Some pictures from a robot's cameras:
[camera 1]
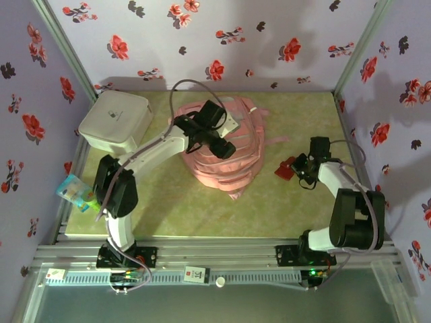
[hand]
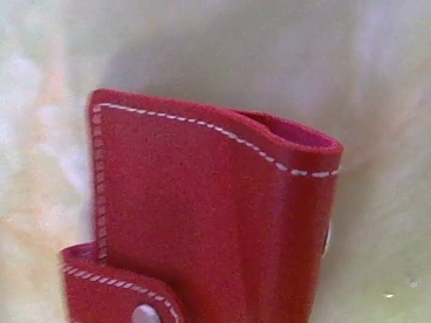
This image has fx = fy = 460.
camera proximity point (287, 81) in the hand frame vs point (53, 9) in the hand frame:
point (287, 81) in the hand frame
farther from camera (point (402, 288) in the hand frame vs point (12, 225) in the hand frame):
point (12, 225) in the hand frame
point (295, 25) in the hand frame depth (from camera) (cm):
10
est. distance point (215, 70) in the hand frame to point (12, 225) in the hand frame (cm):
9
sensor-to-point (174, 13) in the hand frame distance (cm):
11
